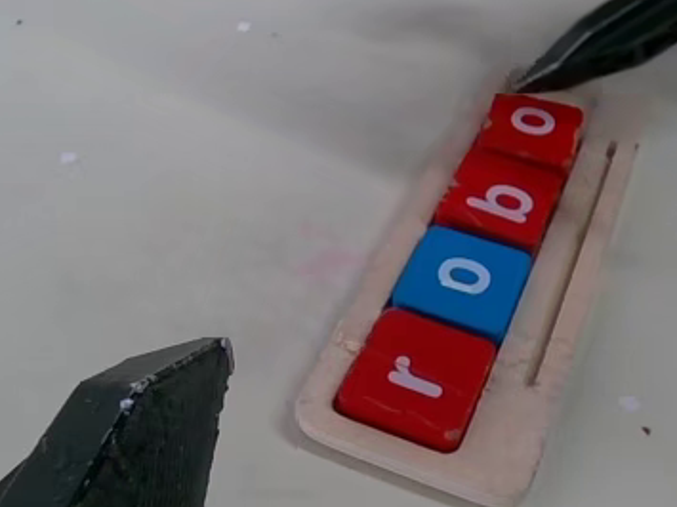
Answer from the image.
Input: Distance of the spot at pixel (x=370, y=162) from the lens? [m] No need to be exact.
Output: 0.24 m
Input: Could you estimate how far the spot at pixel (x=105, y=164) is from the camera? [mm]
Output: 235 mm
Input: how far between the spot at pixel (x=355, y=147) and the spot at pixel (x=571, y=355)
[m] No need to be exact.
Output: 0.10 m
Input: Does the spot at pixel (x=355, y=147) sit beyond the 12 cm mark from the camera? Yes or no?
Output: yes
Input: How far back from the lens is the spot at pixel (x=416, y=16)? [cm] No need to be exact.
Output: 30 cm
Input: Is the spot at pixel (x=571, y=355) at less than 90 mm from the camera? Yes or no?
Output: no
